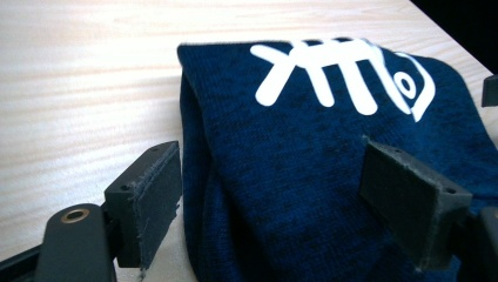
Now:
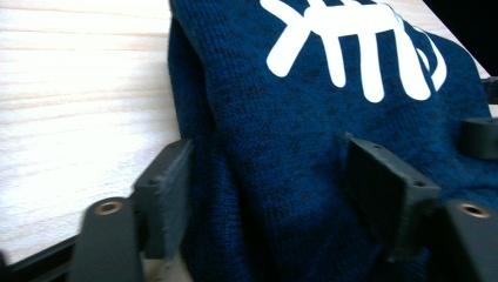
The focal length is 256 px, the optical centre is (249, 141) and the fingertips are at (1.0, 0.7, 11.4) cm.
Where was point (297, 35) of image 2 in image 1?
[283, 70]
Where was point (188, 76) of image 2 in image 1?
[194, 116]
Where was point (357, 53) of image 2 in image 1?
[341, 78]
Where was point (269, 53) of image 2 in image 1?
[258, 87]
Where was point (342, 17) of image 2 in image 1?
[323, 52]
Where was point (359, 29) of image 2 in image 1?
[340, 60]
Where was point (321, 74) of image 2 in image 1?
[308, 98]
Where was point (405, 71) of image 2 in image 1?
[390, 90]
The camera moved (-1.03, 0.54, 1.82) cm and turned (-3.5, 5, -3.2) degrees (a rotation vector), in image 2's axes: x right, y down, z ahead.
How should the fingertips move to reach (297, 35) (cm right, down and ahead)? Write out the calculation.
Same point in image 1: (283, 70)
Lens distortion: small
Without the rotation = (283, 70) rotated by (3.5, -5, 3.2) degrees = (265, 55)
Disparity in x = 265 - 297 = -32 px
Pixels from centre = 265 - 249 = 16 px
Depth = (focal length · move right - pixels from centre · move ahead) / disparity = (256 · (-1.03) - 16 · 1.82) / (-32) = (-263.68 - 29.12) / (-32) = -292.8 / (-32) = 9.2 cm
Right of the camera = (x - centre x) · depth / focal length = (297 - 249) · 9.2 / 256 = 1.7 cm
Down from the camera = (y - centre y) · depth / focal length = (35 - 141) · 9.2 / 256 = -3.8 cm
From the fingertips = (right, down, depth) - fingertips = (1.7, -3.8, 9.2) - (1.0, 0.7, 11.4) = (0.7, -4.5, -2.2) cm
Is that point where the fingertips would close? no
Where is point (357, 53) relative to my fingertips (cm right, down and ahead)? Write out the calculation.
Same point in image 1: (341, 78)
Lens distortion: small
Without the rotation = (341, 78) rotated by (3.5, -5, 3.2) degrees = (321, 68)
Disparity in x = 321 - 357 = -36 px
Pixels from centre = 321 - 249 = 72 px
Depth = (focal length · move right - pixels from centre · move ahead) / disparity = (256 · (-1.03) - 72 · 1.82) / (-36) = (-263.68 - 131.04) / (-36) = -394.72 / (-36) = 11.0 cm
Right of the camera = (x - centre x) · depth / focal length = (357 - 249) · 11.0 / 256 = 4.6 cm
Down from the camera = (y - centre y) · depth / focal length = (53 - 141) · 11.0 / 256 = -3.8 cm
From the fingertips = (right, down, depth) - fingertips = (4.6, -3.8, 11.0) - (1.0, 0.7, 11.4) = (3.6, -4.5, -0.4) cm
Is that point where the fingertips would close? no
